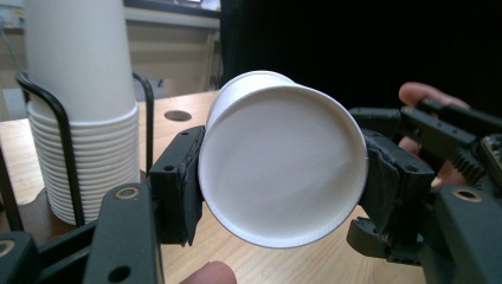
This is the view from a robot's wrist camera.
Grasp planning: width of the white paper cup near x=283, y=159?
57 mm
